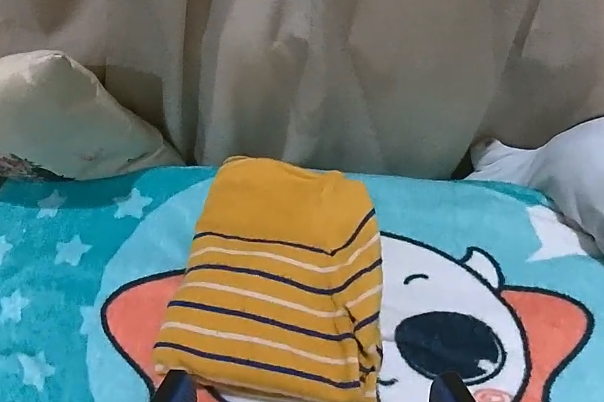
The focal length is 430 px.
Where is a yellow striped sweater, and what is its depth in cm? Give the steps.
Pixel: (275, 307)
Edges: (187, 264), (380, 296)
Size in pixels = √((380 - 187)² + (296 - 264)²) = 196 px
Real size ≈ 18.6 cm
Distance = focal length × real size / size in pixels = 430 × 18.6 / 196 = 40.8 cm
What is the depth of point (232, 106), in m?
0.508
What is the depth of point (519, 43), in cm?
36.6
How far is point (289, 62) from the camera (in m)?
0.444
